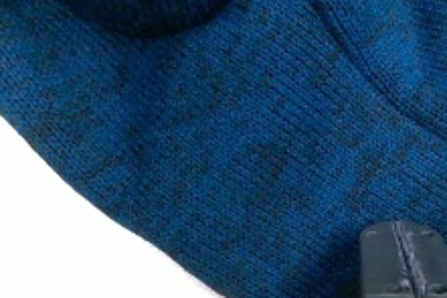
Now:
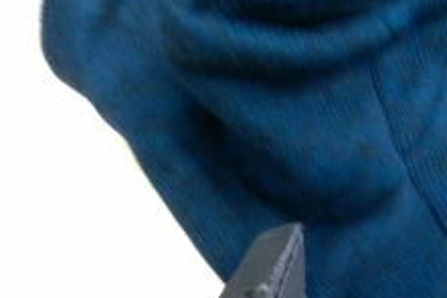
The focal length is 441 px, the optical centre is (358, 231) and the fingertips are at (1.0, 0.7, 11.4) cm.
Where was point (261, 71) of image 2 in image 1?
out of view
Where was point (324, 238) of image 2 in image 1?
[160, 56]
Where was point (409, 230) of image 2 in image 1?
[280, 32]
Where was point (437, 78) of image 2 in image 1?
out of view
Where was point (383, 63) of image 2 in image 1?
out of view
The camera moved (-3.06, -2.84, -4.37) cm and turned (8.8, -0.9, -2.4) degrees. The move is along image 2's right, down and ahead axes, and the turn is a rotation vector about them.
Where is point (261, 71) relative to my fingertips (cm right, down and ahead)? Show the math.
In image 1: out of view, so can't triangulate
Depth ≈ 12.6 cm
Right of the camera = (x - centre x) × depth / focal length = (261 - 358) × 12.6 / 441 = -2.8 cm
Down from the camera = (y - centre y) × depth / focal length = (71 - 231) × 12.6 / 441 = -4.6 cm
From the fingertips = (right, down, depth) - fingertips = (-2.8, -4.6, 12.6) - (1.0, 0.7, 11.4) = (-3.8, -5.3, 1.2) cm
Would closing now pinch that exact spot? no
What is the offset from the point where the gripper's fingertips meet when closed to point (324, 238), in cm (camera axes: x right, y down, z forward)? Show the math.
In image 1: (160, 56)
Lens distortion: small
Corrected for the turn = (160, 56) rotated by (-8.8, 0.9, 2.4) degrees = (183, 124)
Disparity in x = 183 - 324 = -141 px
Pixels from centre = 183 - 358 = -175 px
Depth = (focal length × move right - pixels from centre × move ahead) / disparity = (441 × (-3.06) - (-175) × (-4.37)) / (-141) = (-1349.46 - 764.75) / (-141) = -2114.21 / (-141) = 15.0 cm
Right of the camera = (x - centre x) × depth / focal length = (324 - 358) × 15.0 / 441 = -1.2 cm
Down from the camera = (y - centre y) × depth / focal length = (238 - 231) × 15.0 / 441 = 0.2 cm
From the fingertips = (right, down, depth) - fingertips = (-1.2, 0.2, 15.0) - (1.0, 0.7, 11.4) = (-2.2, -0.5, 3.6) cm
Would closing now pinch that exact spot? no
